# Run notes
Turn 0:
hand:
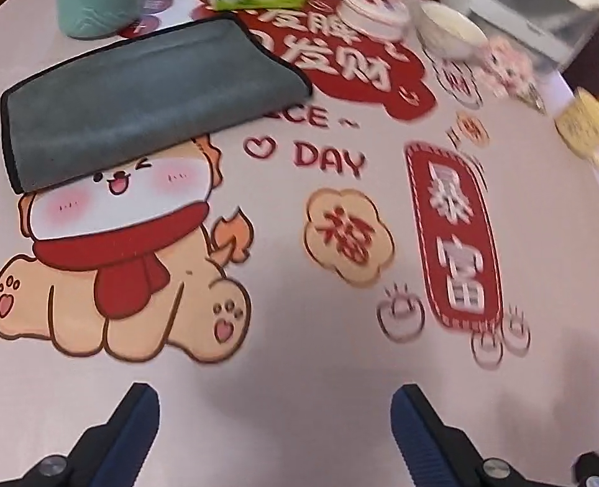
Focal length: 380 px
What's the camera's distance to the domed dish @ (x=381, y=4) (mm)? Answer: Somewhere near 475 mm.
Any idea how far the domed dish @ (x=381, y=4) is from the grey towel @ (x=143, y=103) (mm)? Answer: 377 mm or so.
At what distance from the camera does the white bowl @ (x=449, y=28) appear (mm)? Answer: I'd estimate 508 mm.
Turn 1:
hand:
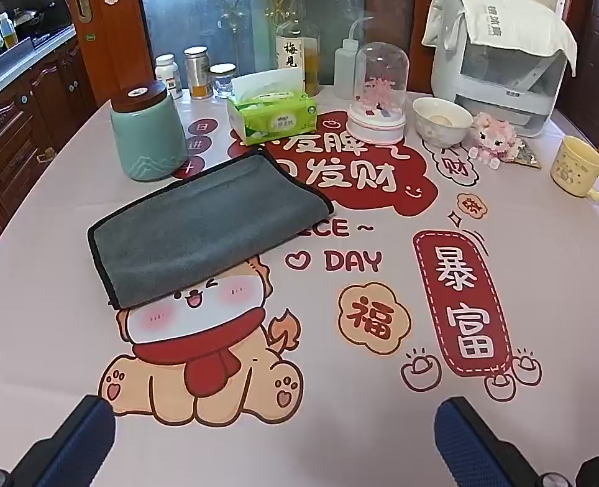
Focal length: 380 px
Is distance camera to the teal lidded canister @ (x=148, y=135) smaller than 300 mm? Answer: No
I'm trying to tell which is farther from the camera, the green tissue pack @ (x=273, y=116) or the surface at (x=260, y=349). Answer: Farther: the green tissue pack @ (x=273, y=116)
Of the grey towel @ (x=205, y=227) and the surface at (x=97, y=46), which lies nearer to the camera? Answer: The grey towel @ (x=205, y=227) sits closer.
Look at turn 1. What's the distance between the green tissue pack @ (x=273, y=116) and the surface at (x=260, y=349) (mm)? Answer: That's roughly 397 mm.
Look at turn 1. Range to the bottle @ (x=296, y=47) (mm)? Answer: Close to 691 mm.
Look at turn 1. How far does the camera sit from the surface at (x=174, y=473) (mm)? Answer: It's 284 mm away.
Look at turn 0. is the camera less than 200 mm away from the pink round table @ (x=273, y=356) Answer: No
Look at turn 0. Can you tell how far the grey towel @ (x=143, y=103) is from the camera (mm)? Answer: About 326 mm.
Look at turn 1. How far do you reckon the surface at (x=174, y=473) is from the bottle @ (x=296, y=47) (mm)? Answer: They're about 728 mm apart.
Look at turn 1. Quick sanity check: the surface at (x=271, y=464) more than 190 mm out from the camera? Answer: Yes
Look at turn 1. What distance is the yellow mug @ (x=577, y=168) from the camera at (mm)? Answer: 550 mm, roughly.
